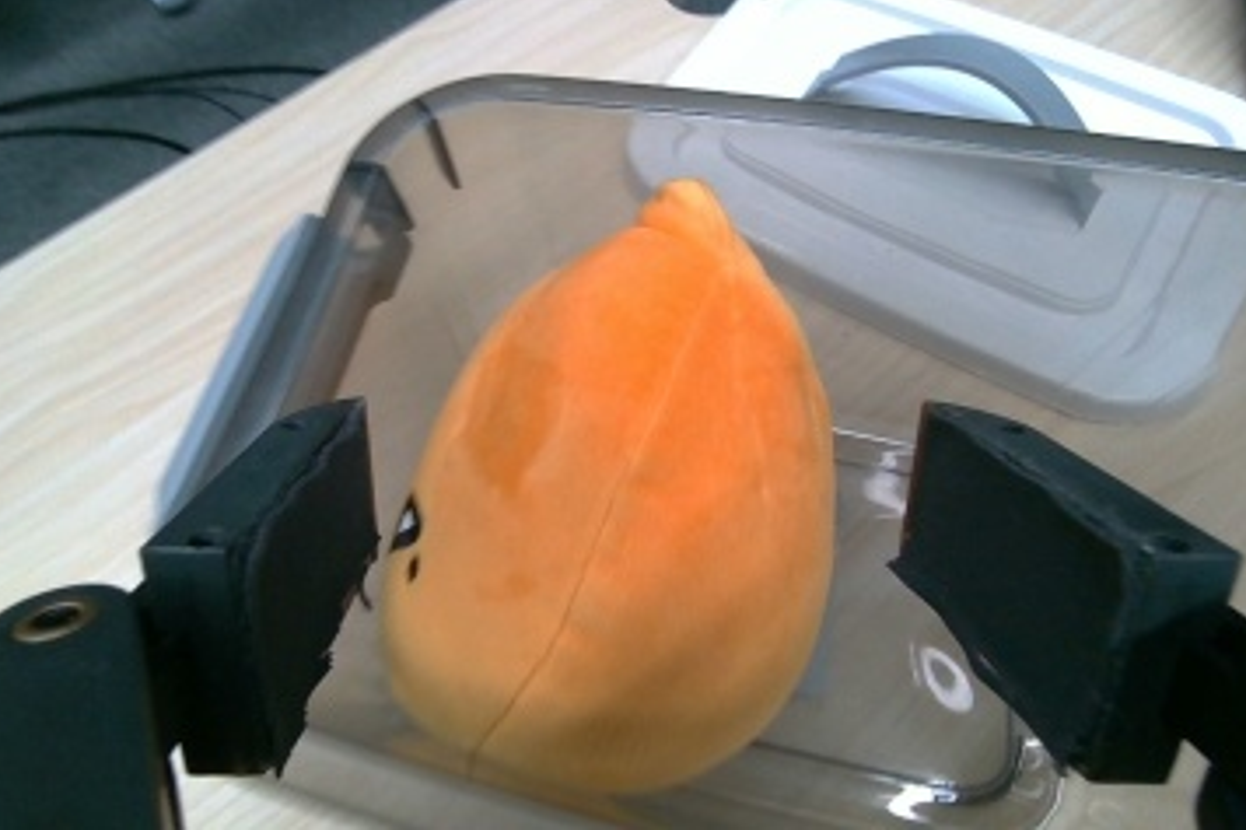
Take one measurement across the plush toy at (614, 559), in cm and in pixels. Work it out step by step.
Physical span: about 12.6 cm
Edges: (545, 776), (725, 215)
Apparent span = sqrt((725 - 545)^2 + (776 - 215)^2) = 589 px
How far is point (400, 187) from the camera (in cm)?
19.1
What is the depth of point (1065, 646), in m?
0.07
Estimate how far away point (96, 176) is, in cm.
126.0
